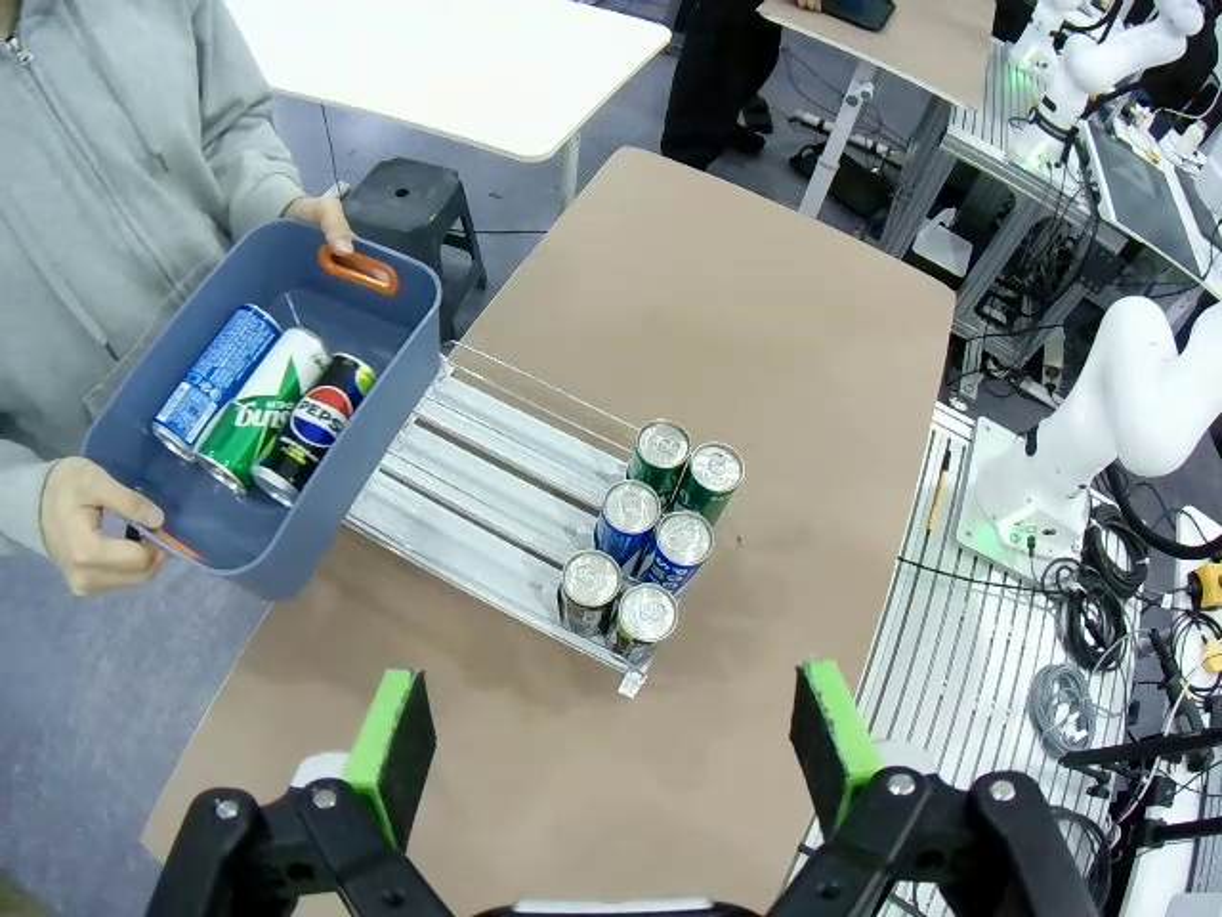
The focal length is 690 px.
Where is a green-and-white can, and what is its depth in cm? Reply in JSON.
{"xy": [243, 430], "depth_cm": 49.8}
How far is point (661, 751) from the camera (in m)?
0.641
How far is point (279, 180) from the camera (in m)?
0.613
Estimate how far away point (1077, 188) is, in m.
1.452
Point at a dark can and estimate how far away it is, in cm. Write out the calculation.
Position in the image: (680, 545)
Opposite edges: (653, 541), (702, 561)
Apparent span = sqrt((702 - 653)^2 + (561 - 541)^2) = 53 px
True span: about 4.7 cm
Distance = focal length * true span / apparent span = 690 * 4.7 / 53 = 61.2 cm
